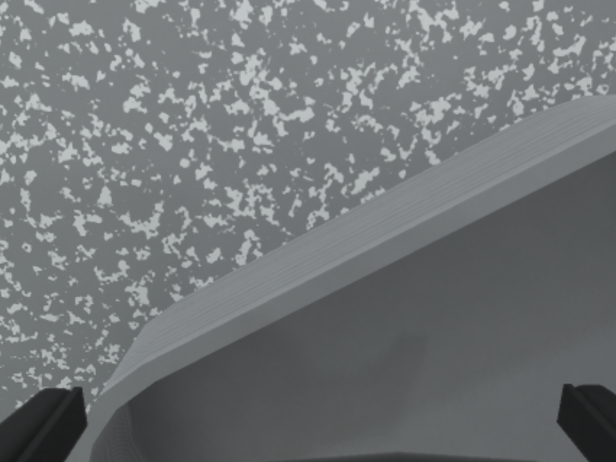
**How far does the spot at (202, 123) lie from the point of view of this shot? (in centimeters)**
~14.4 centimeters

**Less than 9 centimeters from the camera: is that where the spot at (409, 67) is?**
nope

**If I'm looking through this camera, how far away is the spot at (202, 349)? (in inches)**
~4.8 inches

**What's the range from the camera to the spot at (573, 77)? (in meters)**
~0.143 meters

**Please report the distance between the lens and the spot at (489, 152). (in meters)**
~0.134 meters

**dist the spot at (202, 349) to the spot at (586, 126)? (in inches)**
~4.4 inches

